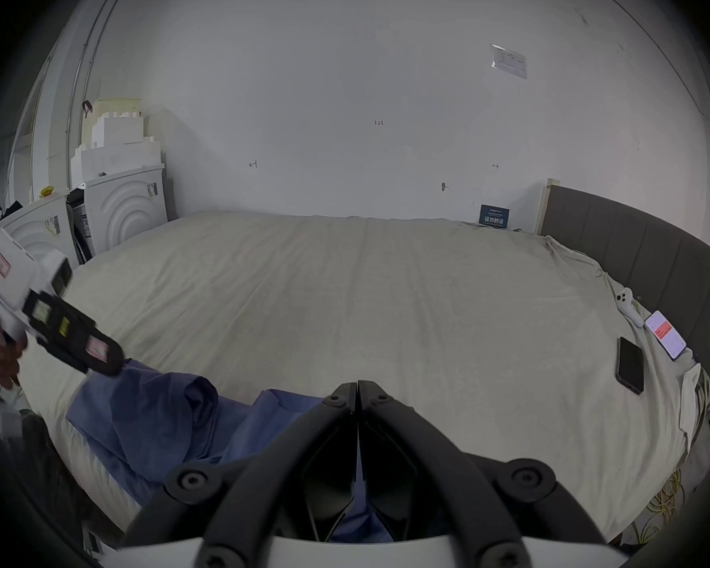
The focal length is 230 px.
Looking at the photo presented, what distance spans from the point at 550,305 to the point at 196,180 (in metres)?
1.669

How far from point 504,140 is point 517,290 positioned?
927mm

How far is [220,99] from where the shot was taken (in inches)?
34.37

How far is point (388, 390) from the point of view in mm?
255

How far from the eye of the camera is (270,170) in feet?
3.479

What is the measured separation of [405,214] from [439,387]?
0.989m

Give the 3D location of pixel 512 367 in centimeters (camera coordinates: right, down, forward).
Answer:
(22.5, 12.1, 27.5)

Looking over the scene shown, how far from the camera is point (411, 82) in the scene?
80.9 centimetres

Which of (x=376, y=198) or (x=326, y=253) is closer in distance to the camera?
(x=326, y=253)

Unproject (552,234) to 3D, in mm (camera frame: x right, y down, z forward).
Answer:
(955, -237, 857)

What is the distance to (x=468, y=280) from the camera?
19.51 inches

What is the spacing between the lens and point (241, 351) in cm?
29.2

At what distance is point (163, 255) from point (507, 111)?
1574mm

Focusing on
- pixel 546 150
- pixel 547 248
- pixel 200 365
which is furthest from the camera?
pixel 546 150

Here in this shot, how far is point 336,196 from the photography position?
3.613 ft

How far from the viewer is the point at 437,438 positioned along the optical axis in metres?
0.059

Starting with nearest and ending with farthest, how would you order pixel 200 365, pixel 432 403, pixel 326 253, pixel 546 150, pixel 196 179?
pixel 432 403
pixel 200 365
pixel 326 253
pixel 546 150
pixel 196 179

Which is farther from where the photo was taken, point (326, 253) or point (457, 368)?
point (326, 253)

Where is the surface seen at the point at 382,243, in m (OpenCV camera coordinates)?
(0.081, -0.121, 0.691)

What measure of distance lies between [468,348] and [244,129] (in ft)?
4.382

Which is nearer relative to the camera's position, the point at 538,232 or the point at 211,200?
the point at 538,232

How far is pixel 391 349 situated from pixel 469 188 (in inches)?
41.09

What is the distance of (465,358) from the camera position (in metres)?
0.297
